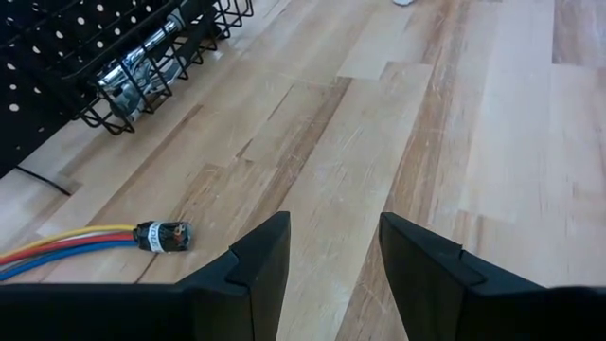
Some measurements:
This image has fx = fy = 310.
[request] Say the depth of the spot at pixel (319, 229). Round it.
[reply] Depth: 20cm.
[request] Tell me how far it is between the spot at pixel (67, 35) and the spot at pixel (383, 147). Round it.
[reply] Around 32cm.
[request] Report the depth difference of the spot at pixel (383, 147) with respect to the spot at pixel (286, 245). Round it.
[reply] It's 14cm farther away.
[request] Find which of the spot at pixel (113, 80) and the spot at pixel (80, 240) lies farther from the camera.
[reply] The spot at pixel (113, 80), I'd say.
[request] Depth reading at the spot at pixel (543, 238)? Round it.
[reply] It's 17cm away.
[request] Estimate depth: the spot at pixel (67, 35). Round it.
[reply] That's 30cm.
[request] Please compute the straight-line distance between the spot at pixel (319, 229) and the spot at pixel (80, 240). Round it.
[reply] About 19cm apart.
